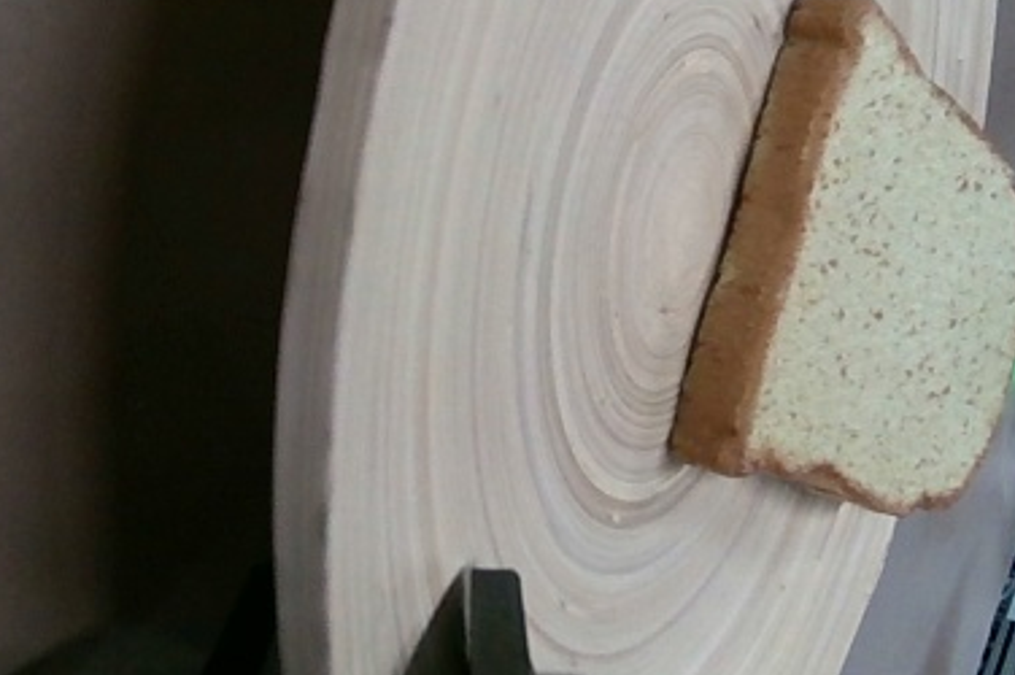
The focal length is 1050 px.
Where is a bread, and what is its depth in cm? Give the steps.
Pixel: (886, 263)
Endpoints: (813, 491), (932, 81)
Size in pixels = sqrt((932 - 813)^2 + (491 - 81)^2) = 427 px
Real size: about 10.9 cm
Depth = focal length * real size / size in pixels = 1050 * 10.9 / 427 = 26.8 cm
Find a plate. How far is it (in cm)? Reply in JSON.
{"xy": [522, 114], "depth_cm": 15.5}
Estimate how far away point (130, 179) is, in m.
0.13
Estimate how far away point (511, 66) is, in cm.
14.7
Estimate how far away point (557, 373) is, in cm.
18.7
